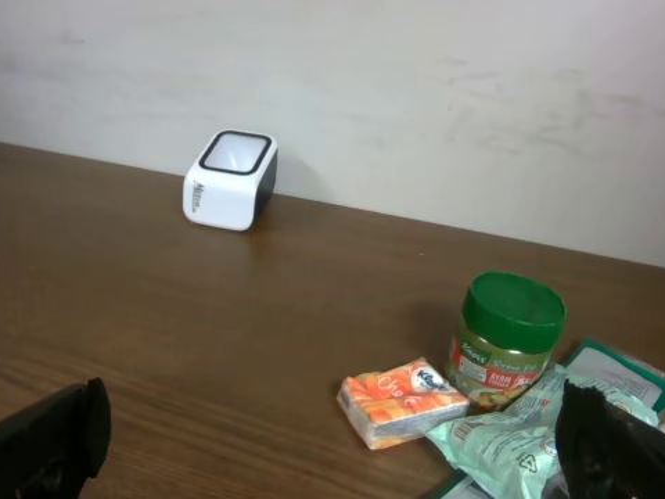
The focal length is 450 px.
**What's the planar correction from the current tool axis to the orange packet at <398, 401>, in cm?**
right: 5.0 cm and down: 14.3 cm

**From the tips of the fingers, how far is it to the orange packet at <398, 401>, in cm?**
roughly 21.8 cm

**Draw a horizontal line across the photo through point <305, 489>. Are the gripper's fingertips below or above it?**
above

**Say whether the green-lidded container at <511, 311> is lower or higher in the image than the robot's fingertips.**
higher

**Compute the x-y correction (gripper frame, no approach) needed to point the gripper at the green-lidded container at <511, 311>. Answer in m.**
right: 0.124 m and down: 0.089 m

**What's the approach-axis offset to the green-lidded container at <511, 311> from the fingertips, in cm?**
roughly 18.1 cm

